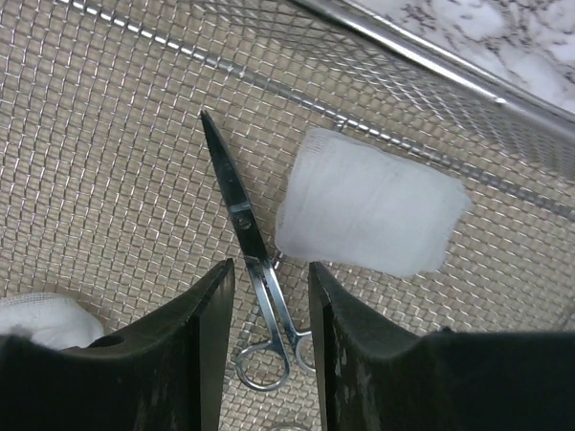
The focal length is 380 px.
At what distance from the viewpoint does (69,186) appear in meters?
0.155

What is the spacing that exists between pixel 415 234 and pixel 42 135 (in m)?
0.159

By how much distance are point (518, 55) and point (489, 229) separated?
0.076m

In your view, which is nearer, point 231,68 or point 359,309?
point 359,309

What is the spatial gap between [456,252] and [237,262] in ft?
0.336

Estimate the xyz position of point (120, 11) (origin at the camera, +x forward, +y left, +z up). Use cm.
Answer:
(13.7, 6.2, 7.5)

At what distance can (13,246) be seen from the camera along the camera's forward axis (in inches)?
6.31

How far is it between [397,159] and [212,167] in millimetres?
76

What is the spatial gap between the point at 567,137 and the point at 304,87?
90 mm

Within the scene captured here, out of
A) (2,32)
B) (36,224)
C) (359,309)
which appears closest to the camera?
(359,309)

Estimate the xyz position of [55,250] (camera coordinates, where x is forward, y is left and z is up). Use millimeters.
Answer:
(163, 102, -16)

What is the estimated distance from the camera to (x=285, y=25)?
0.118 m

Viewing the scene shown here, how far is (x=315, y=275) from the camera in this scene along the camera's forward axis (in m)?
0.123

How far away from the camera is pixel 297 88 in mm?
149

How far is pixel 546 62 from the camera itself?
0.517ft

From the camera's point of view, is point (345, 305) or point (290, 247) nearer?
point (345, 305)

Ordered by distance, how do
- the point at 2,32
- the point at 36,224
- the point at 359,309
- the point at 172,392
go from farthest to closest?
the point at 36,224 > the point at 2,32 > the point at 359,309 > the point at 172,392

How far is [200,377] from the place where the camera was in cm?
8.8

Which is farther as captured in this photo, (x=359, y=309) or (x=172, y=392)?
(x=359, y=309)

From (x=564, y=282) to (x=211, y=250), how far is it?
0.175 metres

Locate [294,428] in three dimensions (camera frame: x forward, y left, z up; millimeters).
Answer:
(202, -4, -117)

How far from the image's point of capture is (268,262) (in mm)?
169

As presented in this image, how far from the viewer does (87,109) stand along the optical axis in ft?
0.481
